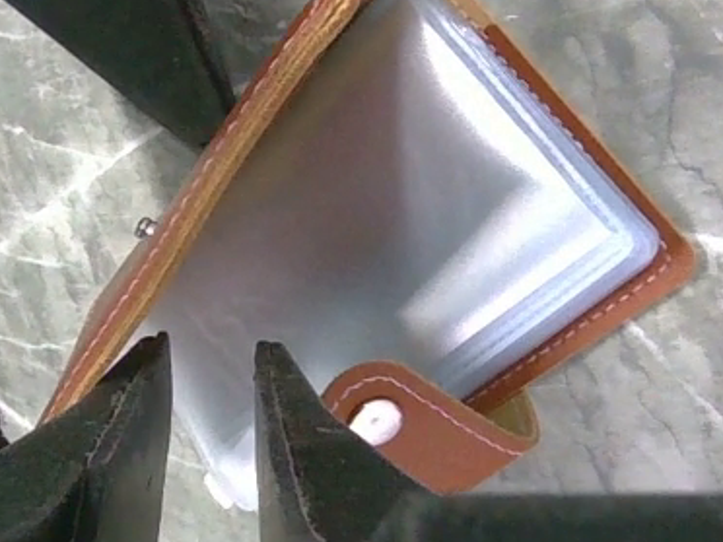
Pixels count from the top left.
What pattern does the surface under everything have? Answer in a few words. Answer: Marble-like, with pale veins
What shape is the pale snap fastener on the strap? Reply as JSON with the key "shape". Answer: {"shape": "round"}
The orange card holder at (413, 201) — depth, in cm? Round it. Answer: 15 centimeters
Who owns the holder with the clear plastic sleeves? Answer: The photo can't show who owns it, so I can't tell.
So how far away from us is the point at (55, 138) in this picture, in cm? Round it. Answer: 21 centimeters
